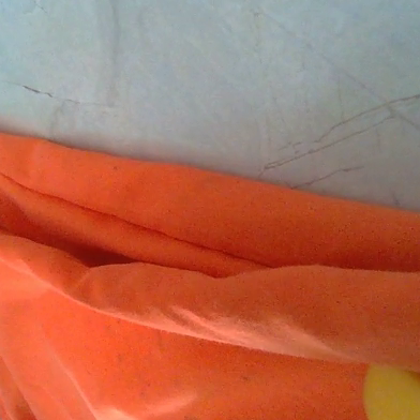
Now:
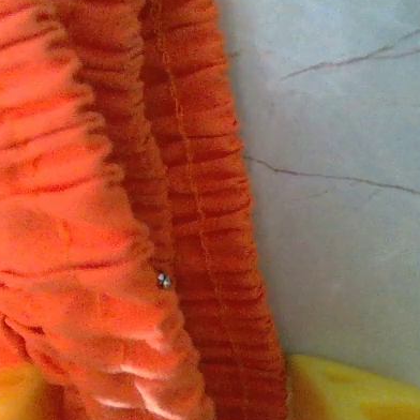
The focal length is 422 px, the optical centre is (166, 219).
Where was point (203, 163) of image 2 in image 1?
moved
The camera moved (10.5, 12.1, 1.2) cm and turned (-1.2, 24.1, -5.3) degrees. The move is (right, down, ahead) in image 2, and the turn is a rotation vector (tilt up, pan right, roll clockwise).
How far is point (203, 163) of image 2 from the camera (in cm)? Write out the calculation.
Match in image 1: it moved, so can't triangulate
Estimated depth: about 7.0 cm
